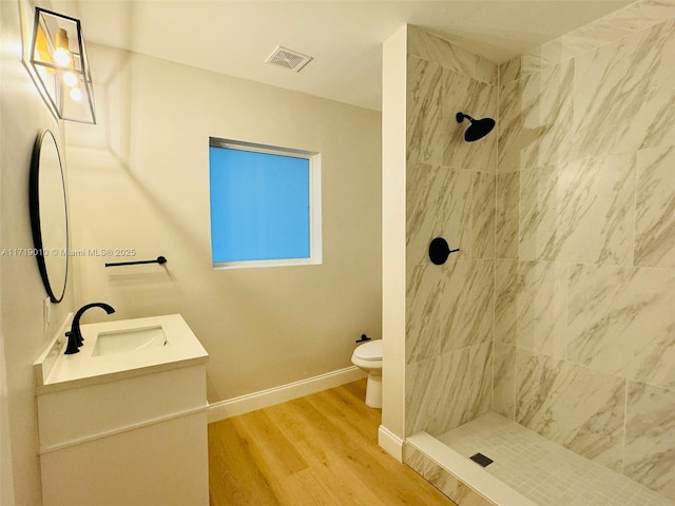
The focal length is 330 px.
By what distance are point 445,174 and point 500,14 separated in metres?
0.85

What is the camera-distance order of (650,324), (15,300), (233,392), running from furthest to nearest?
(233,392) > (650,324) > (15,300)

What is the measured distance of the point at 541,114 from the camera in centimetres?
204

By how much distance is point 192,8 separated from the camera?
168cm

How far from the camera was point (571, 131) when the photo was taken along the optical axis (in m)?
1.90

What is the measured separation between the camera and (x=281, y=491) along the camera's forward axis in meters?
1.72

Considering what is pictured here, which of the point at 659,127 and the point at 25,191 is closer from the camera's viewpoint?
the point at 25,191

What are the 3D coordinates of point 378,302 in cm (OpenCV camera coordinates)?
(39, 47, 312)

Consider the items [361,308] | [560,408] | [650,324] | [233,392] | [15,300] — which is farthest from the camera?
[361,308]

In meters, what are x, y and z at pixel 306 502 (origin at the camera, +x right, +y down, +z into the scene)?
(-0.16, 1.26, 1.65)

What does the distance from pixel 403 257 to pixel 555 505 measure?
1.38 meters

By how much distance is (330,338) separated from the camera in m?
2.86

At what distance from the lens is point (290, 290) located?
265 cm

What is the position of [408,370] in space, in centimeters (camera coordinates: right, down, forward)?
(42, 69, 192)

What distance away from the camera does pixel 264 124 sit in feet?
8.13

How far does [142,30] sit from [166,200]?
963 mm

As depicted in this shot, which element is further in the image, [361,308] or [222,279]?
[361,308]

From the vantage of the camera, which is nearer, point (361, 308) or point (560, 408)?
point (560, 408)

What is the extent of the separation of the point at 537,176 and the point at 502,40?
0.84 metres

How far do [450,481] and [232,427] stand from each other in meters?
1.45

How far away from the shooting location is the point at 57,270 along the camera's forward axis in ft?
4.74

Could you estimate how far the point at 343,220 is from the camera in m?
2.87

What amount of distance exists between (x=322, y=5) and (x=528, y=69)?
1.37 m
